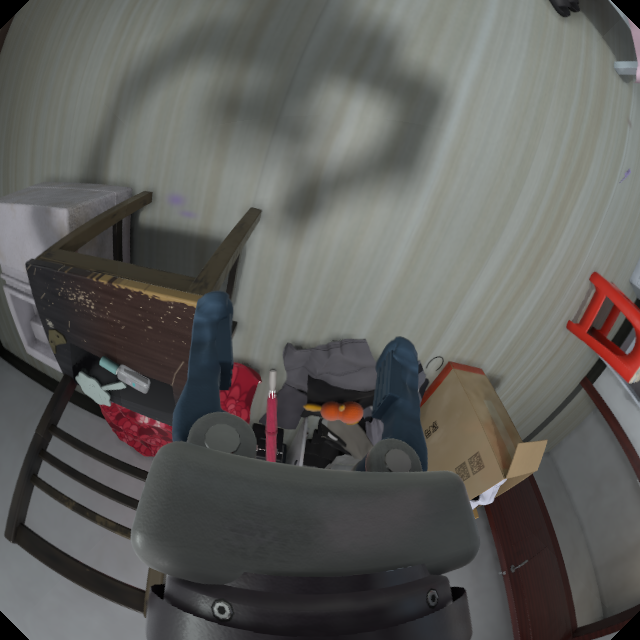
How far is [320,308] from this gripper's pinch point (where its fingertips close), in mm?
763

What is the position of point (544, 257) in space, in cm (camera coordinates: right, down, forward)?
(91.2, -25.4, 76.0)

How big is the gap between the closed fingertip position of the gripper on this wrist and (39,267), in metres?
0.557

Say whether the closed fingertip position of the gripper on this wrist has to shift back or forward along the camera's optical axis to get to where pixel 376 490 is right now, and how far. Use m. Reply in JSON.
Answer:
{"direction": "back", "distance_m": 0.079}

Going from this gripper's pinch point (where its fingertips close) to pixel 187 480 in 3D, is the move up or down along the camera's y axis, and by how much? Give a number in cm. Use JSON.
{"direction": "down", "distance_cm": 2.1}

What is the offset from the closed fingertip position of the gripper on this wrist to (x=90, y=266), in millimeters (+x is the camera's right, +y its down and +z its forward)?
(-398, -100, 202)

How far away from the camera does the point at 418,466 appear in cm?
6.7

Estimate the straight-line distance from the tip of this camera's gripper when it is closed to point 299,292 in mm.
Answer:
735

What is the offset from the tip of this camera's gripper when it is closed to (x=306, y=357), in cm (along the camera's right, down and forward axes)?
(-4.7, 13.7, 86.6)

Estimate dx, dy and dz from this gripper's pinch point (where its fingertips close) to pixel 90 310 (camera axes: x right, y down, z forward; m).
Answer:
(-0.402, -0.023, 0.212)

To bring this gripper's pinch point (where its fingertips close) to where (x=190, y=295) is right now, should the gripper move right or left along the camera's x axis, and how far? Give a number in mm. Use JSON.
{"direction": "left", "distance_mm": 183}

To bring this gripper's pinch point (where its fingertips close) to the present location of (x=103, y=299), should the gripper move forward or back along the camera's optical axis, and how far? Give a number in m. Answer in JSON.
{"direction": "forward", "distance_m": 0.202}

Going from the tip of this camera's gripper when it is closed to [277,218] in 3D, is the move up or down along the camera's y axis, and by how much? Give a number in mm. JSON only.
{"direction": "up", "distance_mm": 300}

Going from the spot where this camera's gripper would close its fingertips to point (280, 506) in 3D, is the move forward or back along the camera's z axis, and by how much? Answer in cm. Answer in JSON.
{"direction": "back", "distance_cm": 8.6}

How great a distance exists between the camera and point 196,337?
8.7 cm

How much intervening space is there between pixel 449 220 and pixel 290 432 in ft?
4.069

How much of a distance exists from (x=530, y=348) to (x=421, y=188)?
1.023 m

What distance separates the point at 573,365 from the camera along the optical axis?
1157mm

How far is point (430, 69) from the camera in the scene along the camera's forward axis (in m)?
0.443

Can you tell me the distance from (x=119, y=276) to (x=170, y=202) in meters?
0.458
